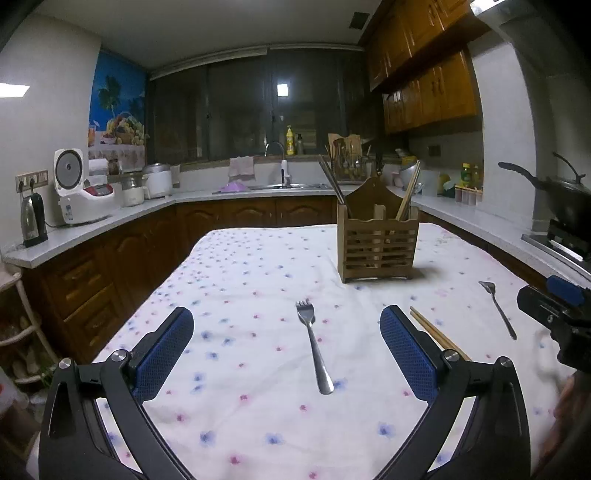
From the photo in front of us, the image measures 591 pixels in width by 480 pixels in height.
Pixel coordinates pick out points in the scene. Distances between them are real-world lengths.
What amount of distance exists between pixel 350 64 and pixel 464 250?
2.129 meters

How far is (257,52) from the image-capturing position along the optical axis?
162.5 cm

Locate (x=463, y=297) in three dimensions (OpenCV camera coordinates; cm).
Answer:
(31.1, 9.5, 29.9)

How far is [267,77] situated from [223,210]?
1437 millimetres

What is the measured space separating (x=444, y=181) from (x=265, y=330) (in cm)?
151.4

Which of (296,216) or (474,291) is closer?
(474,291)

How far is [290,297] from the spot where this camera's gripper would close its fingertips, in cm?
23.2

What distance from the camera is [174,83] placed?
1.771 metres

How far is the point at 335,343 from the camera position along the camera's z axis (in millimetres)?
251

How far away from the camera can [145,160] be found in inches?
76.46

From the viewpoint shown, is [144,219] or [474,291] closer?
[474,291]

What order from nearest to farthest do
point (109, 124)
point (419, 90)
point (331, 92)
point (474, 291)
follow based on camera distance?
point (474, 291) < point (419, 90) < point (109, 124) < point (331, 92)

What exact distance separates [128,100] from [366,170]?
2302 millimetres

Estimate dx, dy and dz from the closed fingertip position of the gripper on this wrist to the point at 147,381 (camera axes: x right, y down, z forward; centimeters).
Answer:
(-4.9, 1.6, -7.0)

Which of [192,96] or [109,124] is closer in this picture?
[109,124]

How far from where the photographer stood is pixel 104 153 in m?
1.320

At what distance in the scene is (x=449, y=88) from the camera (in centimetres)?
75.2

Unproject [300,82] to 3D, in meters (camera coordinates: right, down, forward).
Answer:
(0.148, -1.520, 1.772)

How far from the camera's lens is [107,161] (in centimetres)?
127.1

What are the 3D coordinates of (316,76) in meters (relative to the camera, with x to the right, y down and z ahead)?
(0.304, -1.583, 1.742)

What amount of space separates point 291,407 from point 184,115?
2466 millimetres

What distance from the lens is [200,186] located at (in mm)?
1933

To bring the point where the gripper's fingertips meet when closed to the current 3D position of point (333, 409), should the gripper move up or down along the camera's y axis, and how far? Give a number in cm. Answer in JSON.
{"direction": "down", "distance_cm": 11.7}

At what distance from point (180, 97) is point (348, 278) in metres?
2.440

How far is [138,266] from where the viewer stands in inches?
41.21

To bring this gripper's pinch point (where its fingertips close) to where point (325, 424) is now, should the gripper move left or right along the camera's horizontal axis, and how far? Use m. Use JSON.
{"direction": "right", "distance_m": 0.036}

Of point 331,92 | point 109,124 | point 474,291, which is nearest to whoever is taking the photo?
point 474,291
